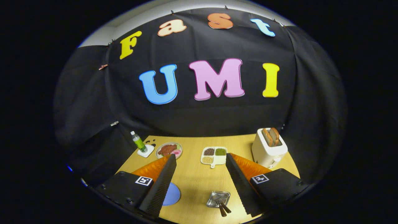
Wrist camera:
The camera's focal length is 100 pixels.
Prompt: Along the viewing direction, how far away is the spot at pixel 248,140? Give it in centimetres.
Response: 64.6

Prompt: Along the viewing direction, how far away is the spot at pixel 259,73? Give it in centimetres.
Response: 56.4

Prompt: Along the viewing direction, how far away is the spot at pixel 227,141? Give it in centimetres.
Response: 69.6

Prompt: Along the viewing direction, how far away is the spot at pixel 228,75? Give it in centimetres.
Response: 60.0

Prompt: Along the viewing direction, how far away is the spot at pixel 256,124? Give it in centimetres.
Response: 74.2

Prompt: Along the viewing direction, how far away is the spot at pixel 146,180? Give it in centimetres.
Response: 6.6

